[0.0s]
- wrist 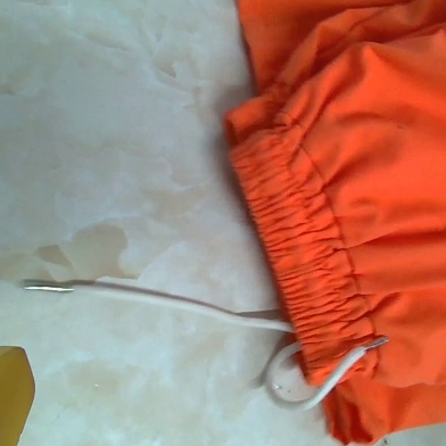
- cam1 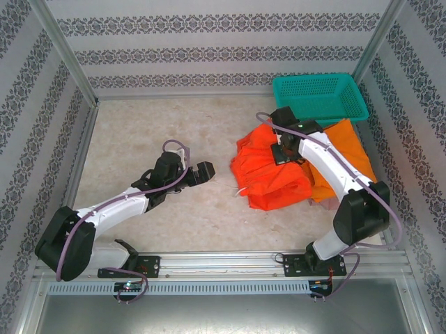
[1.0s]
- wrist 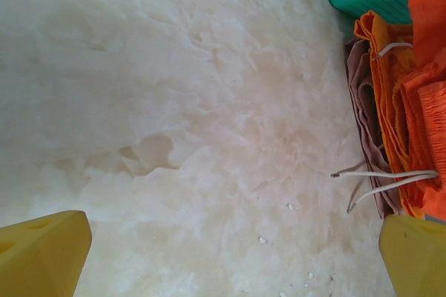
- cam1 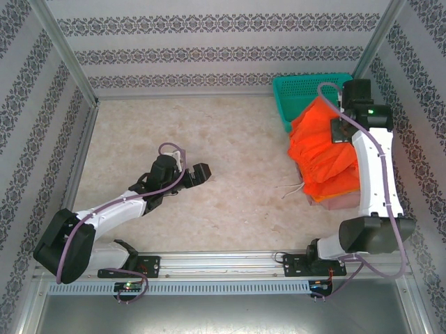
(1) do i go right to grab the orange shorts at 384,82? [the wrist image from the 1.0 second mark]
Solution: yep
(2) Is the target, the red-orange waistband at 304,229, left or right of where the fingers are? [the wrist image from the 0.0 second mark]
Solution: Right, as far as I can tell.
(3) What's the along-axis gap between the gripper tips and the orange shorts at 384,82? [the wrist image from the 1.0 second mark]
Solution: Around 318 mm forward.
